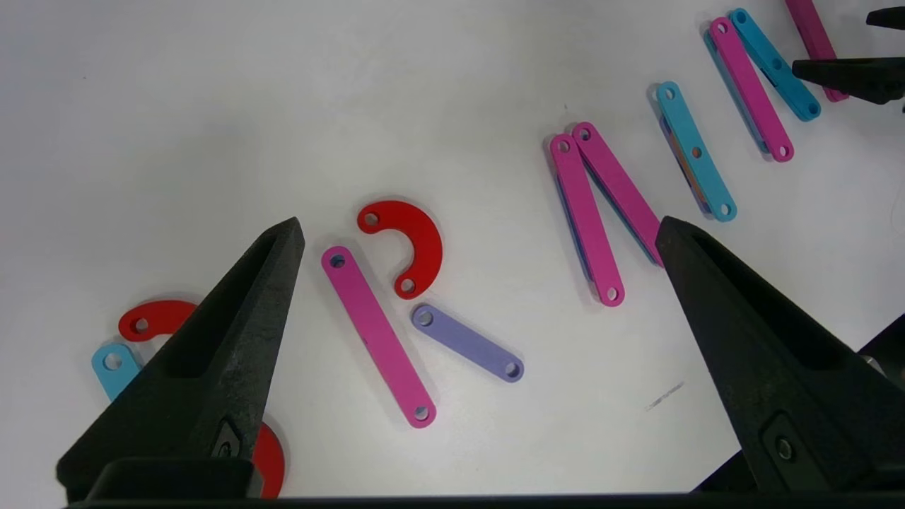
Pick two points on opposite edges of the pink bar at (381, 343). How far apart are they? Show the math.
True size ≈ 13.0 cm
Opposite edges: (330, 248), (426, 425)
Apparent size = √((426 - 330)² + (425 - 248)²) = 201 px
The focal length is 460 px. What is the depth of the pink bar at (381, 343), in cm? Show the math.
Depth = focal length · true size / apparent size = 460 · 13.0 / 201 = 29.8 cm
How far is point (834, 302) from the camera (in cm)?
38.6
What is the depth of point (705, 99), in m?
0.371
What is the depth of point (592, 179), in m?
0.342
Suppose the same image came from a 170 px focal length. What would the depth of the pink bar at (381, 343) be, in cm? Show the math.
Depth = focal length · true size / apparent size = 170 · 13.0 / 201 = 11.0 cm
